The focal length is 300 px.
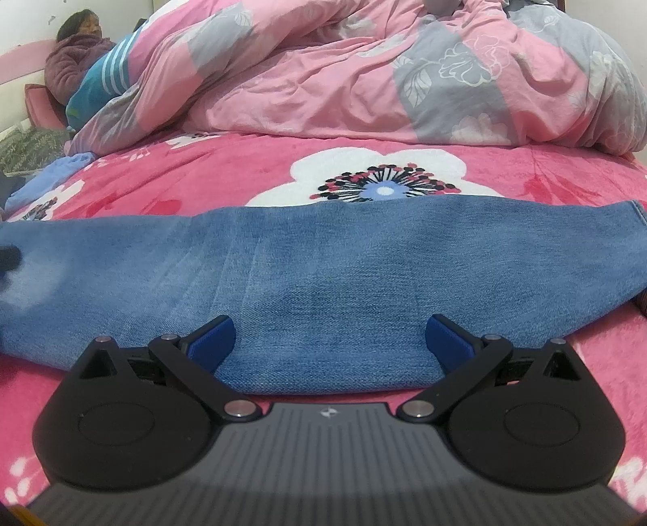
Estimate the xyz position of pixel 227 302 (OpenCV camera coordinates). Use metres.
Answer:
(-0.056, 0.029, 0.161)

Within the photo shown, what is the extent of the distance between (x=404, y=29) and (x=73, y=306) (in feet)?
2.362

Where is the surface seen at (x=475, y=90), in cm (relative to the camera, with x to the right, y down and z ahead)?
(19.5, -21.4, 32.8)

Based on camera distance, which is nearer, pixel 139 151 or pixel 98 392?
pixel 98 392

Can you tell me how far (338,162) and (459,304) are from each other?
234 mm

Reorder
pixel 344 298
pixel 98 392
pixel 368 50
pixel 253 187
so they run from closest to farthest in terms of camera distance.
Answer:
pixel 98 392
pixel 344 298
pixel 253 187
pixel 368 50

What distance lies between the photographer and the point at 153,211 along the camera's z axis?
0.290 meters

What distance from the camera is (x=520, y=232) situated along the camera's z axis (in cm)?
19.0

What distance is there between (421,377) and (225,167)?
0.334m

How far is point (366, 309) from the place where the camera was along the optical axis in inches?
5.88

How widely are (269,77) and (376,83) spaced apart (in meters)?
0.216

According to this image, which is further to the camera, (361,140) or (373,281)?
(361,140)

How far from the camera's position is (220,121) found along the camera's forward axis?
19.57 inches

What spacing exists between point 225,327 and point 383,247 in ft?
0.348

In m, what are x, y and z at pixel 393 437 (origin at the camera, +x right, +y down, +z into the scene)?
(0.012, 0.035, 0.048)

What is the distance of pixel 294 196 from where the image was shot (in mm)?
283

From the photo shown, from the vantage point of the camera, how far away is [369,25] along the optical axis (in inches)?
20.68

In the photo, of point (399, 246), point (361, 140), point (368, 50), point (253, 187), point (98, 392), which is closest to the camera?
point (98, 392)

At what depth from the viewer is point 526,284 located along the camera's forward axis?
15.2 cm

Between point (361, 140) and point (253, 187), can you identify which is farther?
point (361, 140)

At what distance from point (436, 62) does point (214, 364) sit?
0.459m

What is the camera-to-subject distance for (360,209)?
219 mm

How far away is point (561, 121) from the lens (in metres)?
0.329
